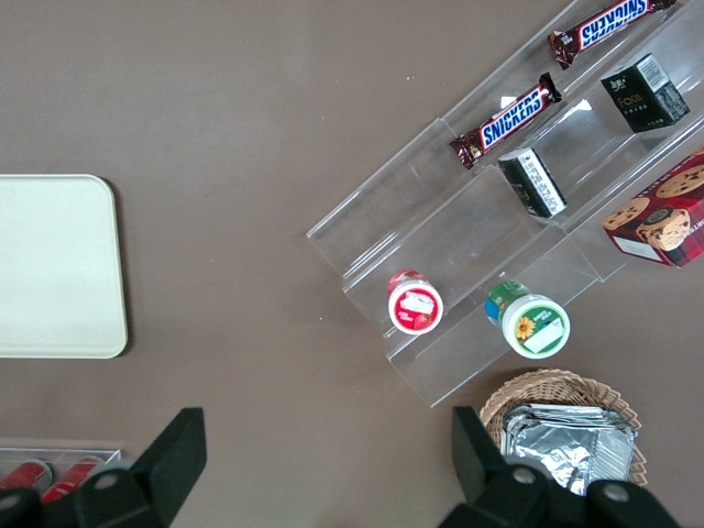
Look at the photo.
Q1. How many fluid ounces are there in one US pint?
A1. 16 fluid ounces

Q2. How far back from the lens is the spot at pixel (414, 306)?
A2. It's 42.4 centimetres away.

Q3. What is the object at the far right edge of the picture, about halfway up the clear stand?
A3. It is a red box with cookies pictured on it.

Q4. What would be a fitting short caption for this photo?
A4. Snacks on a clear tiered display stand

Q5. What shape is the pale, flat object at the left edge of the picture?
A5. Rectangle with rounded corners

